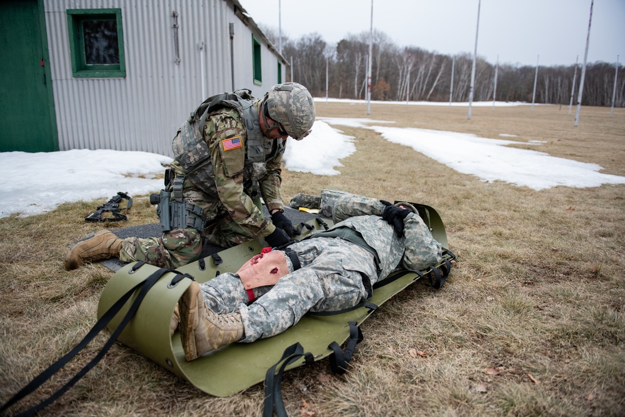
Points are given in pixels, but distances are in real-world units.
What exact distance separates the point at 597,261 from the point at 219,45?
7365mm

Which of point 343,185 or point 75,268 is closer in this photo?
point 75,268

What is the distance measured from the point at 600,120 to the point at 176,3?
103 ft

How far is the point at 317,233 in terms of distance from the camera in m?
3.01

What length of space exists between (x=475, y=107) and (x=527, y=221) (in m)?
49.7

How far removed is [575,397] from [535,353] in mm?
373

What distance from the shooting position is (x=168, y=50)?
26.0 ft

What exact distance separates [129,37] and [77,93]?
5.05 ft

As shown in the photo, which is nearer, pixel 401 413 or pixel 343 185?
pixel 401 413

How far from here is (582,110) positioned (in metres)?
40.9

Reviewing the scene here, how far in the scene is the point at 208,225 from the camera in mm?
3842

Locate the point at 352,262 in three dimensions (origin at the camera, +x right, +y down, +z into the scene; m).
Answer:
(0.26, 0.36, 2.58)

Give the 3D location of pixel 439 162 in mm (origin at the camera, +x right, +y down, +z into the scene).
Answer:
(3152, -1152, 9758)

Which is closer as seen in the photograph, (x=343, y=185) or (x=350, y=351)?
(x=350, y=351)

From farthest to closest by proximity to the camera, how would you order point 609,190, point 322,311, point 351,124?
point 351,124, point 609,190, point 322,311

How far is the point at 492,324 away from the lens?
103 inches

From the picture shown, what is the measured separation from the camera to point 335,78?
63.5 m

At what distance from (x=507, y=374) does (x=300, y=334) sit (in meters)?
1.16

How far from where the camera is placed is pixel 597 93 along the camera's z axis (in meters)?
55.1

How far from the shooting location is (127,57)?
25.8 feet

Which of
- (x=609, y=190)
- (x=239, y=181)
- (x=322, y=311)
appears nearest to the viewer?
(x=322, y=311)

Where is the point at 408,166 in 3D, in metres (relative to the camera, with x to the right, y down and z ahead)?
(2.19, -0.96, 8.95)

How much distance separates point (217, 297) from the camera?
7.75 feet
